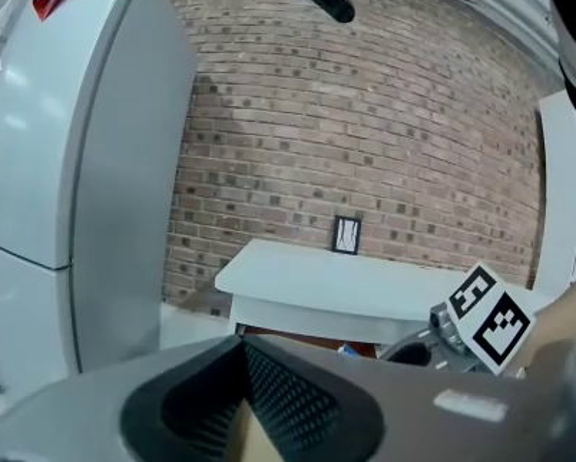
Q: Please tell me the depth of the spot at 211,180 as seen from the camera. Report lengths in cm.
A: I'd say 85.2 cm.
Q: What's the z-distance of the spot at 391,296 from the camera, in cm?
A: It's about 40.7 cm away.
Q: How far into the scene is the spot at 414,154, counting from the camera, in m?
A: I'd estimate 0.919 m.
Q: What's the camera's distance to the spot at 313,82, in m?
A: That's 0.855 m.
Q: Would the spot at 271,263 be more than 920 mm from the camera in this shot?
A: no
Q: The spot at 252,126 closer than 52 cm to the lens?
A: no
